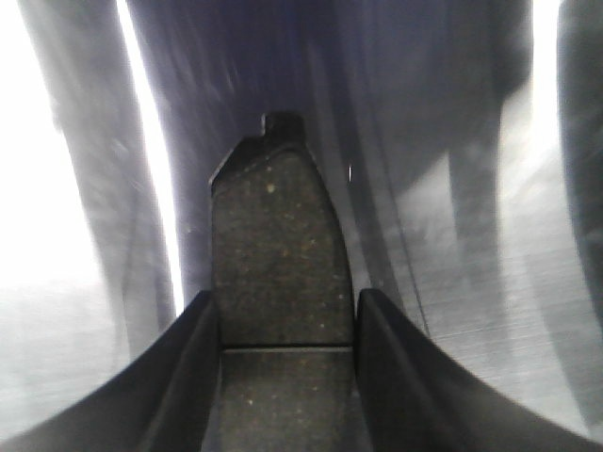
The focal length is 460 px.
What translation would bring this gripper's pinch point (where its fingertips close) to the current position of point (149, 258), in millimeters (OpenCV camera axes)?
(-74, -2, 125)

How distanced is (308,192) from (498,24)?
0.607 feet

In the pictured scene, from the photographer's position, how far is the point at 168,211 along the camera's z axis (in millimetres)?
245

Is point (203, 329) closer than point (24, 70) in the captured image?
Yes

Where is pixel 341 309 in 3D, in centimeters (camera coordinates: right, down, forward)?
(1.3, 2.6, 11.5)

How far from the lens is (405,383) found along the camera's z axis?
0.081 metres

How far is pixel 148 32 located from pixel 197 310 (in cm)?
18.6

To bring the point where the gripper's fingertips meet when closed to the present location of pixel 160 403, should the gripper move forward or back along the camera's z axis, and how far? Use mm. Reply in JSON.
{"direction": "back", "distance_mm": 51}

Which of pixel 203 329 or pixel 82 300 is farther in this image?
pixel 82 300

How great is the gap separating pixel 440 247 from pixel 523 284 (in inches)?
1.93

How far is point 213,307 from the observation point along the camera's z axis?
0.107 meters

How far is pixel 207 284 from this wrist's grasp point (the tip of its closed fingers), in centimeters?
13.3

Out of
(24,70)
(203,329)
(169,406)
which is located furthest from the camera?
(24,70)

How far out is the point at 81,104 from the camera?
0.791 ft

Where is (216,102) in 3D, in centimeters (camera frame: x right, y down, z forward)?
(-3.9, -5.4, 24.4)

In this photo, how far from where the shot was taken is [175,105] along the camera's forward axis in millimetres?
244

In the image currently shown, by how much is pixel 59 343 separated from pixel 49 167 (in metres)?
0.093

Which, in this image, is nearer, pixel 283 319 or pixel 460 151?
pixel 283 319

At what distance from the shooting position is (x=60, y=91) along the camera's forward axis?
0.789ft

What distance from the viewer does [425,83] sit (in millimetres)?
242

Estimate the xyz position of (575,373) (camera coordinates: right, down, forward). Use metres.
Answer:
(0.151, 0.089, 0.245)

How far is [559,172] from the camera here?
246 mm

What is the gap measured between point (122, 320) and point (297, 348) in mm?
162

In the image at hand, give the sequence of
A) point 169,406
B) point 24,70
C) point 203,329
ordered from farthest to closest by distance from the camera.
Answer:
point 24,70, point 203,329, point 169,406

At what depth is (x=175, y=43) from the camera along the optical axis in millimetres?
242

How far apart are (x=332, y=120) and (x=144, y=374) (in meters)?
0.185

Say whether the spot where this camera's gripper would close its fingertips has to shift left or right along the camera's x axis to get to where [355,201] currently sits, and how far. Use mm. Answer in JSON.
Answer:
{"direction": "right", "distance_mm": 35}
